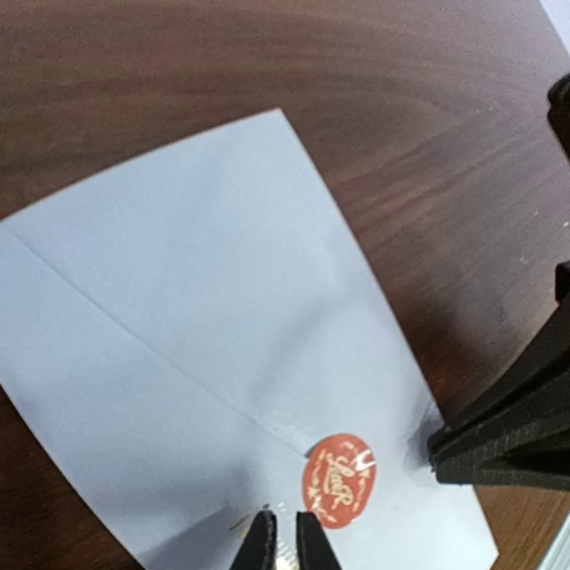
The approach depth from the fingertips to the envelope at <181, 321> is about 3.0 cm.
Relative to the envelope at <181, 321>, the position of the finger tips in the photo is lower.
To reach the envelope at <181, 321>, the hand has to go left.
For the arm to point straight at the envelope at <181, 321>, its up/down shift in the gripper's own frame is 4.2 cm up.
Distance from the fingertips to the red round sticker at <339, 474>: 3.4 cm.
